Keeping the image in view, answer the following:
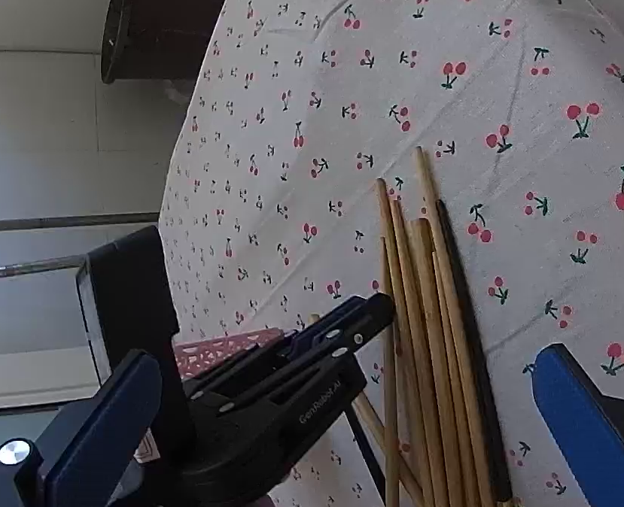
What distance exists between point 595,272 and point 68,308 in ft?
2.669

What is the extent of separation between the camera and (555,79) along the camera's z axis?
0.165m

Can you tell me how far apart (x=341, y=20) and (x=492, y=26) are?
0.374 feet

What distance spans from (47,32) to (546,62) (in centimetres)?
122.8

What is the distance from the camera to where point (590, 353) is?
16.3 centimetres

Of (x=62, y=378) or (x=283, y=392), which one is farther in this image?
(x=62, y=378)

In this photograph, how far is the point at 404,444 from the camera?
0.261 meters

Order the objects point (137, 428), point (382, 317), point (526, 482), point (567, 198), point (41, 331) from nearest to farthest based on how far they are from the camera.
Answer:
1. point (137, 428)
2. point (567, 198)
3. point (526, 482)
4. point (382, 317)
5. point (41, 331)

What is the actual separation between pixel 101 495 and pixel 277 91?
31.0 centimetres

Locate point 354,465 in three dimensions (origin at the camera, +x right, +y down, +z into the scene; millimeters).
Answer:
(28, 152, 307)

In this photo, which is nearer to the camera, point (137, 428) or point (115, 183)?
point (137, 428)

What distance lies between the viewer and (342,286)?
30.1 cm

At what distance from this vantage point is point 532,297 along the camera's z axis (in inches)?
7.33

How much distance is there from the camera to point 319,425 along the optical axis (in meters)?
0.168

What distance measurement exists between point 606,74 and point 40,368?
70.7 centimetres

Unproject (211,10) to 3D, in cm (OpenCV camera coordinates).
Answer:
(-23.1, -52.8, 90.4)

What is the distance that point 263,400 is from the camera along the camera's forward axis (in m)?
0.175

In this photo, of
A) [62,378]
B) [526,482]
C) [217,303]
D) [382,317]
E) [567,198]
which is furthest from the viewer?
[62,378]

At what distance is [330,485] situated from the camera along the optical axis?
337 mm

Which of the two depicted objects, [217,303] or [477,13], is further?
[217,303]

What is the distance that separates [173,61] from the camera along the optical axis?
2.991 ft

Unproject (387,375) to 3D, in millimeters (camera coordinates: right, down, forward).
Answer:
(42, 71, 258)

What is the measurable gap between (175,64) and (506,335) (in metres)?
0.936
